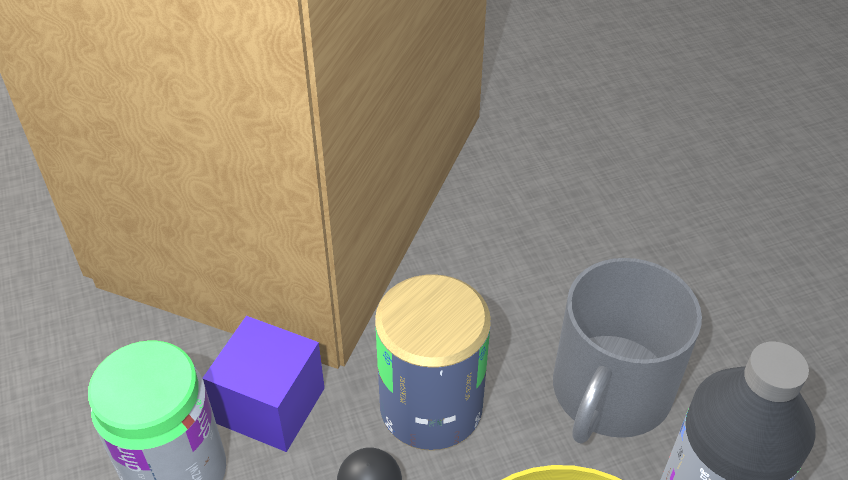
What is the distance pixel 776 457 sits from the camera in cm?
51.6

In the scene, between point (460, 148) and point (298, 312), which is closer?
point (298, 312)

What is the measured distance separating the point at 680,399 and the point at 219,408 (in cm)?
33.1

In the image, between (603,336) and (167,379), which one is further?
(603,336)

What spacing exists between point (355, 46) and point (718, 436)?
0.30 m

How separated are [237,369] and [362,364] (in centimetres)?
10.8

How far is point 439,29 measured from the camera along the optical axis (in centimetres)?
70.0

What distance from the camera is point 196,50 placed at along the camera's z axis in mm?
522

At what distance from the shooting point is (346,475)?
609 mm

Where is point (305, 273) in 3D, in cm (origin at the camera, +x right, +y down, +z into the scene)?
(-7.9, 2.2, 63.5)

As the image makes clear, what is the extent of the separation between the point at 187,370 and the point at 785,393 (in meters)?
0.34

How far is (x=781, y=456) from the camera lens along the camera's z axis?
20.33 inches

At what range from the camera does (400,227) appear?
749 millimetres

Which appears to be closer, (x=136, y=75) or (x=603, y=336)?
(x=136, y=75)

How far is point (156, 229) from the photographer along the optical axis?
2.184ft

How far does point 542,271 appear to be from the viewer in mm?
773

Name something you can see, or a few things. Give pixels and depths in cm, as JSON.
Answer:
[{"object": "bottle", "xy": [747, 421], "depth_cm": 51.4}, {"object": "mug", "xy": [628, 327], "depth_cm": 71.3}]

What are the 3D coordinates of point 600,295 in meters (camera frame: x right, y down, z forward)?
(0.128, 0.040, 0.685)
